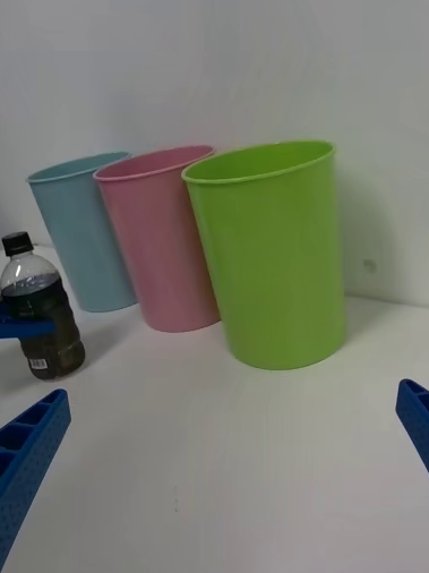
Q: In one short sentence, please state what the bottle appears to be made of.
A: The bottle appears to be made of clear plastic.
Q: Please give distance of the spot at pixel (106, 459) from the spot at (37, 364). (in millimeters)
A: Around 187 mm.
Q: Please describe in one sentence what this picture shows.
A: The picture shows a blue, a pink and a green bin standing in a row on a white surface against a pale wall, with a dark-capped bottle of dark liquid to the left and blue gripper fingers at the edges.
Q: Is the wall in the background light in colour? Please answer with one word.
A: Yes
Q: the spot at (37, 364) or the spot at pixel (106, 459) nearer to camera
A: The spot at pixel (106, 459).
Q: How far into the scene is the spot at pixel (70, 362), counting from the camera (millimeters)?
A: Around 575 mm.
